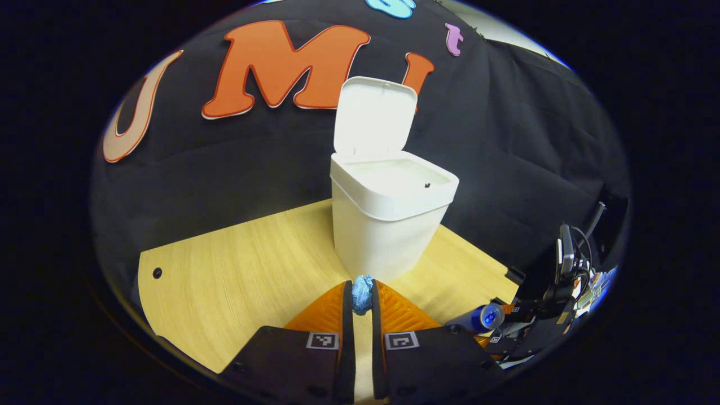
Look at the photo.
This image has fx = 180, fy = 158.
(1) distance camera the wooden table at (236, 281)
No need to be exact. Use a full sentence.
Solution: The z-distance from the camera to the wooden table at (236, 281) is 305 millimeters.
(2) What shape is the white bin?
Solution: It is roughly a box with rounded corners that narrows towards the bottom.
(3) distance from the wooden table at (236, 281) to the white garbage bin at (388, 219)? No need to be exact. Use a full sentence.
Solution: Between the wooden table at (236, 281) and the white garbage bin at (388, 219), the distance is 376 millimeters.
(4) Distance between the small blue crumpled paper at (362, 293) and the point at (241, 258) please
No need to be exact. Use a full sentence.
Solution: Measured in 3D, the distance from the small blue crumpled paper at (362, 293) to the point at (241, 258) is 401 millimeters.
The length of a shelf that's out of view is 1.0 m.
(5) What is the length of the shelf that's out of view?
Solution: The shelf is 1.0 m long.
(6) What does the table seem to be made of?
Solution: Light-coloured wood
(7) whether the small blue crumpled paper at (362, 293) is farther from the viewer than the point at (370, 136)
(Y/N)
Solution: N
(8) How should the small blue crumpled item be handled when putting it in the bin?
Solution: Hold it gently, move it over the opening, and then let it go.
